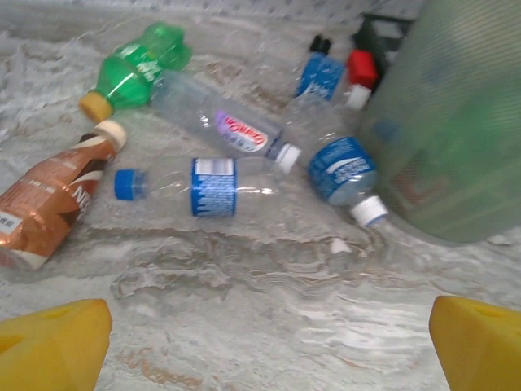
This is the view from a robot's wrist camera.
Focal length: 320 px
Q: To tow the blue cap located at <124, 185> toward the nearer side edge of the picture, do you pull it left?
A: yes
Q: Would it be false to say the brown bottle located at <45, 204> is to the left of the green bottle located at <134, 70> from the camera's view?
A: no
Q: If columns are counted from the image's left edge, is the small blue bottle located at <321, 75>'s column number minus the blue cap located at <124, 185>'s positive or negative?
A: positive
Q: Suppose the planner mirrors the frame horizontally. Which side, left or right, holds the green bottle located at <134, 70>?
A: right
Q: If a caption for this image read 'the brown bottle located at <45, 204> is on the right, the white cap located at <369, 211> is on the left', would the caption contain an error?
A: yes
Q: Would a line sliding down from the top of the photo reach the green bottle located at <134, 70> before the brown bottle located at <45, 204>?
A: yes
